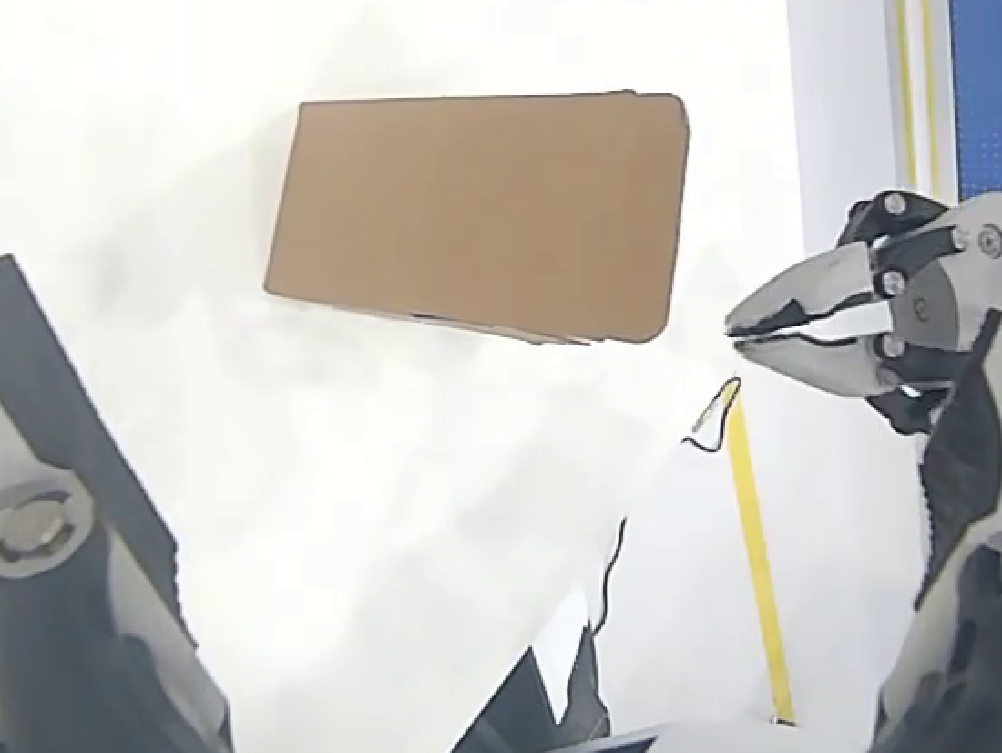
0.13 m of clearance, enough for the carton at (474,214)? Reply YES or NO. YES
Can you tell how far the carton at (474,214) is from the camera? 11.8 in
